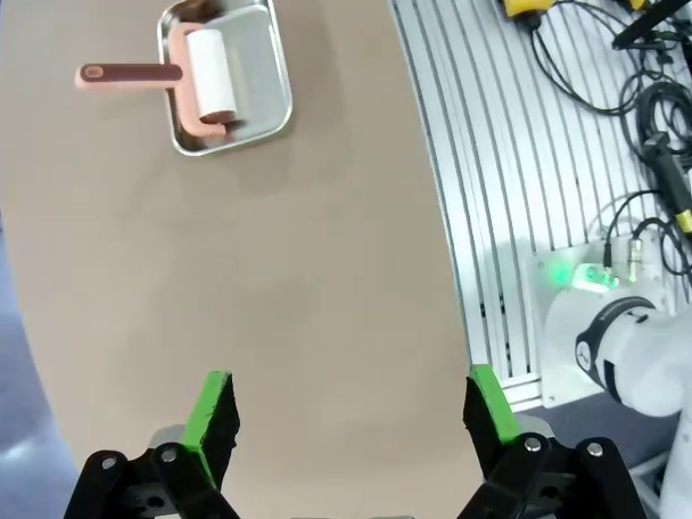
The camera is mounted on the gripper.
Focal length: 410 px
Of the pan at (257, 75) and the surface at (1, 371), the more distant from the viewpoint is the surface at (1, 371).
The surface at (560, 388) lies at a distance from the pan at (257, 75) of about 603 mm.
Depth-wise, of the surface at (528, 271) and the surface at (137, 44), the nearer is the surface at (137, 44).
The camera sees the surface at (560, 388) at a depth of 559 mm.
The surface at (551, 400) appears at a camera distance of 564 mm.
